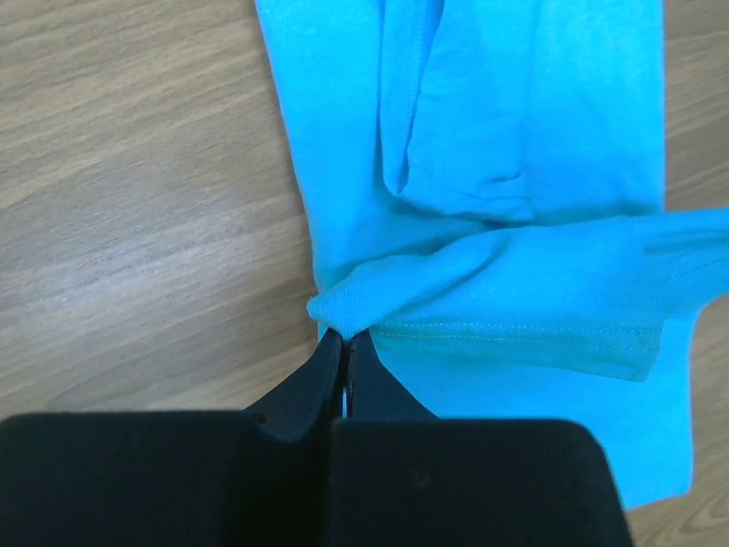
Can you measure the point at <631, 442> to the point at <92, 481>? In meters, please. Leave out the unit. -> 0.27
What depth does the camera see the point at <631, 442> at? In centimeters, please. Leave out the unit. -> 23
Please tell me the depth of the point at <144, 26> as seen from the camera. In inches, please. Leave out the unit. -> 7
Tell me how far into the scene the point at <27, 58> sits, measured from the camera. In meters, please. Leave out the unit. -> 0.16
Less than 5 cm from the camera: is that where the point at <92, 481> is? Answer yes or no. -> Yes
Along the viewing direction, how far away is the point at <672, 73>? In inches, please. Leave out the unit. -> 8
